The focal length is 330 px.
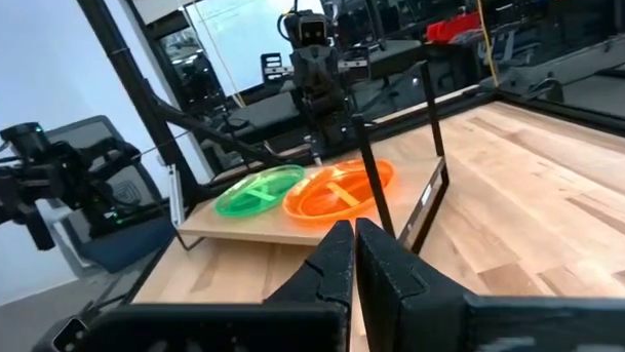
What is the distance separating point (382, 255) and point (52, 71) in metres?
3.219

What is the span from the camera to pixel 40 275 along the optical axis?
8.724ft

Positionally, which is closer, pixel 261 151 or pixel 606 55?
pixel 261 151

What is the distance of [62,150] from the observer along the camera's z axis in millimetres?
745

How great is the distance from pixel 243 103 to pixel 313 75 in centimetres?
279.8

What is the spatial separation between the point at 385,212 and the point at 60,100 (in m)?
3.067

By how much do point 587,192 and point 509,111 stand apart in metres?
0.328

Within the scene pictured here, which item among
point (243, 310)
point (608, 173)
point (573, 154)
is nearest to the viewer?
point (243, 310)

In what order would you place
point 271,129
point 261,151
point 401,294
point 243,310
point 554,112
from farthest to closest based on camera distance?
point 271,129, point 261,151, point 554,112, point 401,294, point 243,310

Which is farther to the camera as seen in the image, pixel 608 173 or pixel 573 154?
pixel 573 154

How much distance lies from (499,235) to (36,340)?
2.708 metres

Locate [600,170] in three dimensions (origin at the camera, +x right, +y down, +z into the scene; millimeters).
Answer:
(346, -6, 386)

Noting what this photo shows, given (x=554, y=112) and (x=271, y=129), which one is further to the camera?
(x=271, y=129)

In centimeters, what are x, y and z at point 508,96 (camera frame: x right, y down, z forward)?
(40.9, -16.5, 68.1)

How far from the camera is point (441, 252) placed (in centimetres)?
35.9

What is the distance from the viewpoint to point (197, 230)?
530 millimetres

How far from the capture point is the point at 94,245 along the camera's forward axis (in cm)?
151.3

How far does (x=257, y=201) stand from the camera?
54.2cm

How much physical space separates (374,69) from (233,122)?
48.9 centimetres

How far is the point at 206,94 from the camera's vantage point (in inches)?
129.88

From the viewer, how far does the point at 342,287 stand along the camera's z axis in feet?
0.206

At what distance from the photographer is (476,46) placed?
251.0cm

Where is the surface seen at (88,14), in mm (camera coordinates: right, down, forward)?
(-424, -306, 638)
